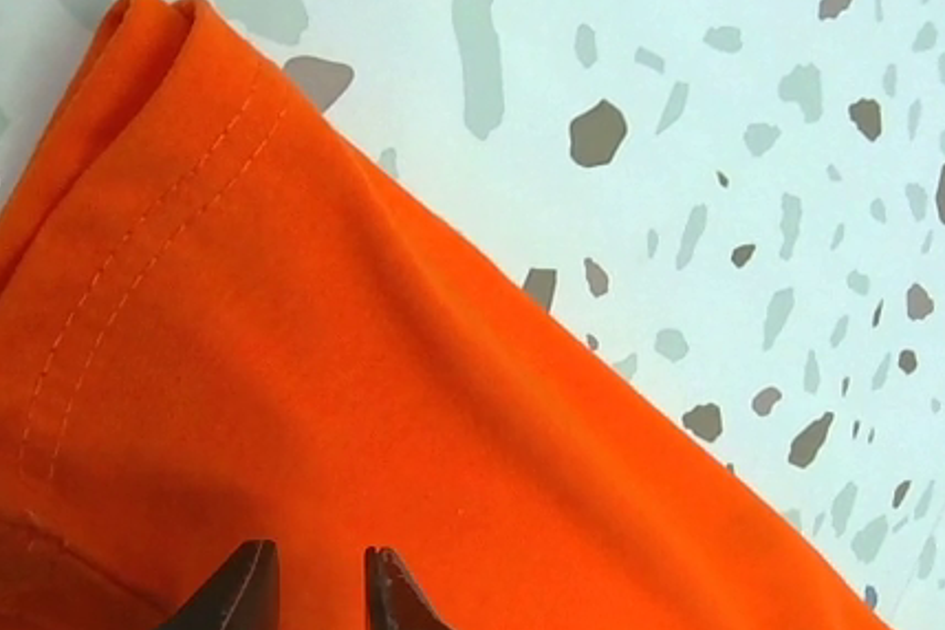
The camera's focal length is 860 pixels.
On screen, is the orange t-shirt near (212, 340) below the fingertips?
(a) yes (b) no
b
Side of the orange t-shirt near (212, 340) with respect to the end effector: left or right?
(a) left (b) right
a
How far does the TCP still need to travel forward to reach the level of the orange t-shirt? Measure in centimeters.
2.6 cm.
